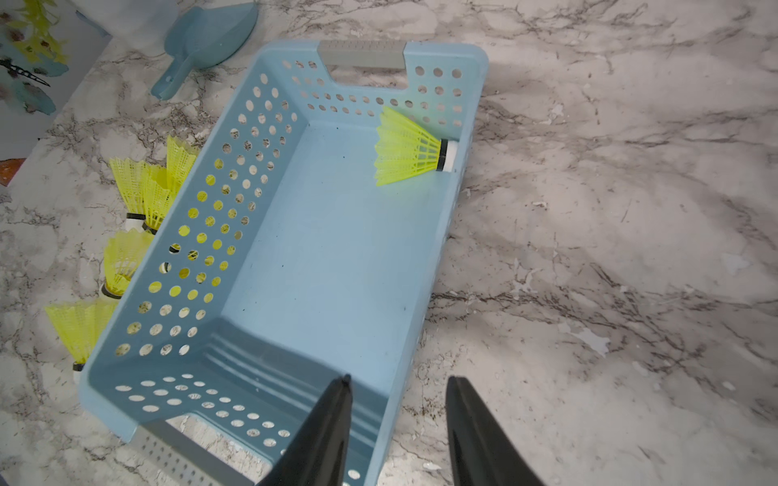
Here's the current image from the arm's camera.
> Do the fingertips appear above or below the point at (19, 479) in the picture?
above
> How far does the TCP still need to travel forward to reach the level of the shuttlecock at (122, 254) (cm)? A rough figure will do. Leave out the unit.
17
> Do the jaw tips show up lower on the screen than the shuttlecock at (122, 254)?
yes
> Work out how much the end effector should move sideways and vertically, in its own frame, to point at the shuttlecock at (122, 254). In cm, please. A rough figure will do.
left by 26 and down by 4
